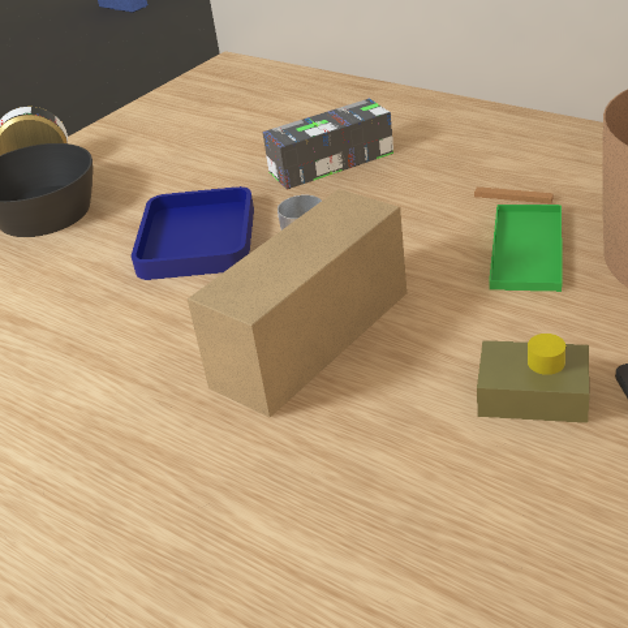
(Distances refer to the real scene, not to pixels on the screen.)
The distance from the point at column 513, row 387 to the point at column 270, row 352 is 19.3 centimetres.
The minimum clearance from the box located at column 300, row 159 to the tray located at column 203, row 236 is 4.7 centimetres.
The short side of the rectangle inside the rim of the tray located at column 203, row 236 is 10.7 centimetres.
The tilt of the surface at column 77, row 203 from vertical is 18 deg.
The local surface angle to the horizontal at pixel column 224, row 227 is 0 deg.
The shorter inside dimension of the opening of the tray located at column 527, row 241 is 6.4 centimetres.
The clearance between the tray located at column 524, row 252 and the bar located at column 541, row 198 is 1.8 centimetres.
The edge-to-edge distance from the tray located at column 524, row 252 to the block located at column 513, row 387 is 11.3 centimetres.
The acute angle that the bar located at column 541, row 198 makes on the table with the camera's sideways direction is 21 deg.
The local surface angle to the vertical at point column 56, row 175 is 19 deg.
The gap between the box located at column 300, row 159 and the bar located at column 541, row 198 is 13.9 centimetres.
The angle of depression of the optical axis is 37 deg.
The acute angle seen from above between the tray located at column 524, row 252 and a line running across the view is 78 deg.
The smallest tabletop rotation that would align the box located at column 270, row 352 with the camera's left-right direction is 51 deg.
